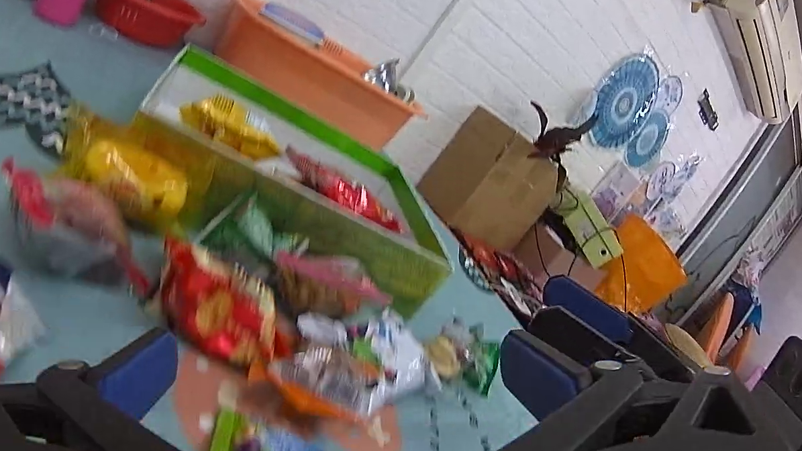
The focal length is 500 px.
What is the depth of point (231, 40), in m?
0.64
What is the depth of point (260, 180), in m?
0.34
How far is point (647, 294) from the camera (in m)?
1.29
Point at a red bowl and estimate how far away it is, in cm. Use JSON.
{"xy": [157, 21], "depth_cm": 59.7}
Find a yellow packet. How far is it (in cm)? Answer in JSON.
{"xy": [220, 119], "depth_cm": 40.2}
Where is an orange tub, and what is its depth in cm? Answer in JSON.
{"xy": [321, 79], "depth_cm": 63.2}
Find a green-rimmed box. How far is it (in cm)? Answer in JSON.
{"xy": [407, 264], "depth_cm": 39.1}
